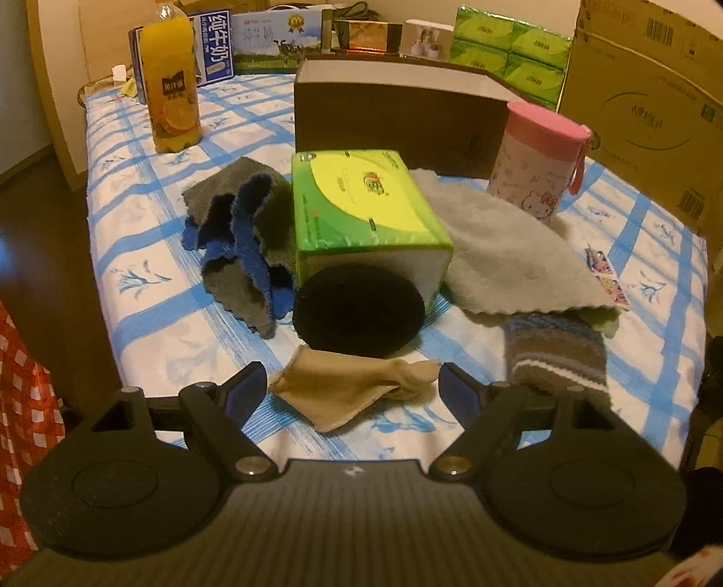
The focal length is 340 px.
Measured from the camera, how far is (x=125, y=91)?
0.752m

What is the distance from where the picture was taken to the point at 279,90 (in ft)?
2.241

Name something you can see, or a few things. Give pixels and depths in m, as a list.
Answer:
- beige cloth (352, 388): 0.189 m

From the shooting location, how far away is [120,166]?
1.365 ft

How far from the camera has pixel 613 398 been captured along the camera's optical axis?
218 mm

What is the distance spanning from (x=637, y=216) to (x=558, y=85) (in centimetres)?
33.8

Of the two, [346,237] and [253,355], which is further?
[253,355]

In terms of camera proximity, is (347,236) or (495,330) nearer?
(347,236)

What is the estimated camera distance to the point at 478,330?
0.260m

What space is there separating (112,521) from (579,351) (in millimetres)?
264

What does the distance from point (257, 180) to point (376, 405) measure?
176 mm

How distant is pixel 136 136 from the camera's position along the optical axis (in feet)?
1.643

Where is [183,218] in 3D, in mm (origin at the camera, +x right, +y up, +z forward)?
(-195, 81, 331)

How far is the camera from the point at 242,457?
6.1 cm

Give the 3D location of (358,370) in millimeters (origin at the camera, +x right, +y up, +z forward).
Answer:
(-2, -43, 189)

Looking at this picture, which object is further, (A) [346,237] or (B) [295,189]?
(B) [295,189]

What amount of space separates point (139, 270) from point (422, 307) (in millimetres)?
256

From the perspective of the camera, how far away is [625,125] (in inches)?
18.13
